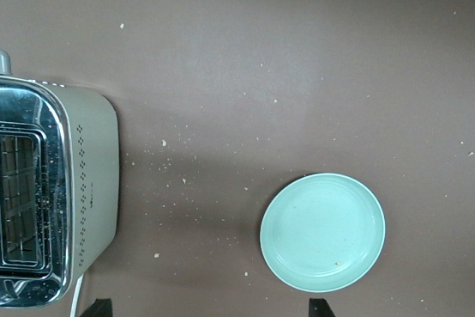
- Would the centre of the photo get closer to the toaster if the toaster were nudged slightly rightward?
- Yes
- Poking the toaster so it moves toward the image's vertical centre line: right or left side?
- Left
